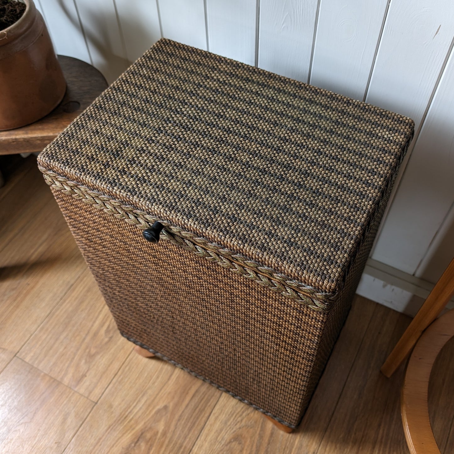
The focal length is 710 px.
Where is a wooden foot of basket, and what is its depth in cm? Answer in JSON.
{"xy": [280, 425], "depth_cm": 120.7}
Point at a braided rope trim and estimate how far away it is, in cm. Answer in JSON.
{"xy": [196, 244], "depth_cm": 89.9}
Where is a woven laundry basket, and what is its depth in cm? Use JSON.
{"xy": [227, 216], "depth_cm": 88.1}
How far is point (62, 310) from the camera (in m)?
1.378
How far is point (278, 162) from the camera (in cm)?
93.2
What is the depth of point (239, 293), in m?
0.932
